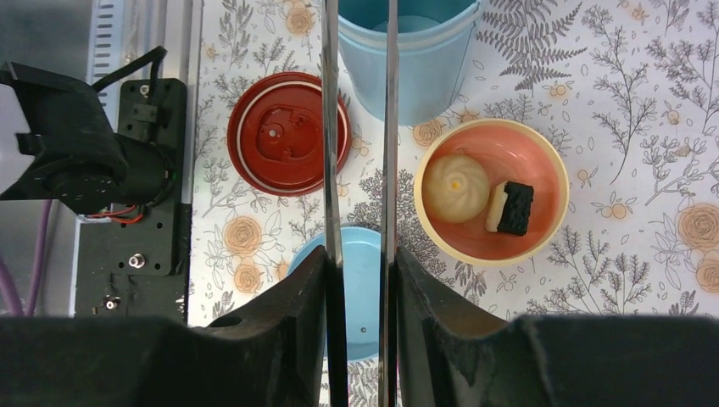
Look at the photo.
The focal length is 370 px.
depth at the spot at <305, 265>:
11.9 centimetres
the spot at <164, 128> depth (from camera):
36.5 centimetres
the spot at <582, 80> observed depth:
32.4 centimetres
